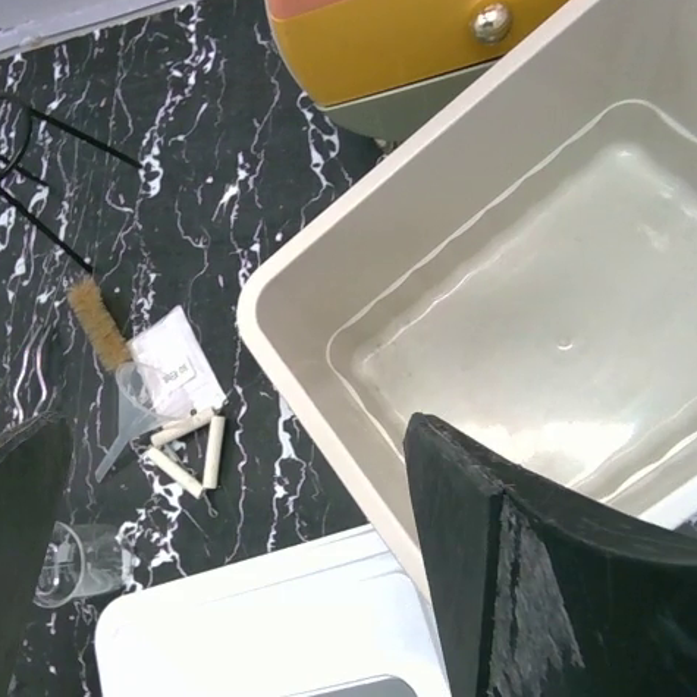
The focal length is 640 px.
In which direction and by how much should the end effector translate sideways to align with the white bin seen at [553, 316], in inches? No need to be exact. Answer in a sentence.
The side offset from the fingertips to the white bin seen at [553, 316] works out to 8 in right.

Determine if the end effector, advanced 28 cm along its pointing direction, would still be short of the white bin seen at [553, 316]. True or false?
False.

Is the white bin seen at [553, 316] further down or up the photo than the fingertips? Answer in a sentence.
In the photo, the white bin seen at [553, 316] appears further up.

